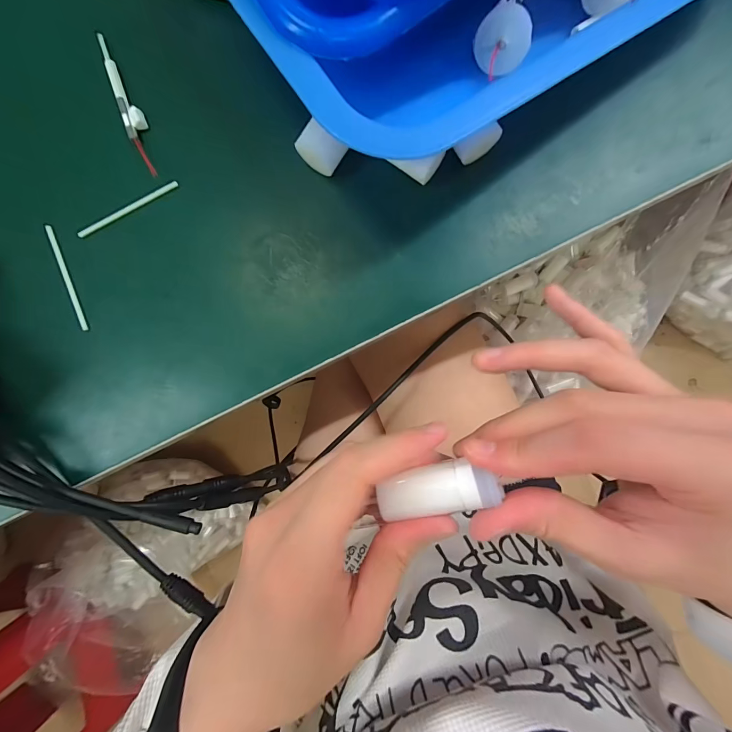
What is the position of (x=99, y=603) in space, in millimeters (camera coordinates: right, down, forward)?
(-579, 515, 749)

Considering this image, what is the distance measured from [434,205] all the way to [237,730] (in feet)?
0.807

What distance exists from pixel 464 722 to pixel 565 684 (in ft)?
0.211

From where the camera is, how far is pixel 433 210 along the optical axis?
0.601ft

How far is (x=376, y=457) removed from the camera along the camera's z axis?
124mm

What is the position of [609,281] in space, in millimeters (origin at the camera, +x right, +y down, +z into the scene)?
(339, -118, 481)

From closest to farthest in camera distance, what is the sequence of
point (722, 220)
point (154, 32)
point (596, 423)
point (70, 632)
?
point (596, 423) < point (154, 32) < point (722, 220) < point (70, 632)

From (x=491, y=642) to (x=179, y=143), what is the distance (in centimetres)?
37.2

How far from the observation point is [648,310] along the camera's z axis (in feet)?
1.631

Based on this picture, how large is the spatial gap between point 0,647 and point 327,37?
3.394ft

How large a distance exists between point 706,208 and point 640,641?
42.5 cm

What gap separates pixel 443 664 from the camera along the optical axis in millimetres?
239

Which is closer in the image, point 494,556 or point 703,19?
point 703,19

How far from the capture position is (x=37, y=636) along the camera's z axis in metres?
0.644

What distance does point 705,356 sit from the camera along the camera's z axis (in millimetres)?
834

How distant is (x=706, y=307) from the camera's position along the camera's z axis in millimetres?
660

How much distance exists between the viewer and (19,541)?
937 mm

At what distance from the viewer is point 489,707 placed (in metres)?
0.175

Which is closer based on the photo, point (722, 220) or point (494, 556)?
point (494, 556)

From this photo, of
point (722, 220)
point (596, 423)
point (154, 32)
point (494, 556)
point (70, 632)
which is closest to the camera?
point (596, 423)

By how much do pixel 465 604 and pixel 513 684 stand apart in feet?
0.220

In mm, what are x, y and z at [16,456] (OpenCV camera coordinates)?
(-180, 47, 178)

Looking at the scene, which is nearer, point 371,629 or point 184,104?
point 371,629
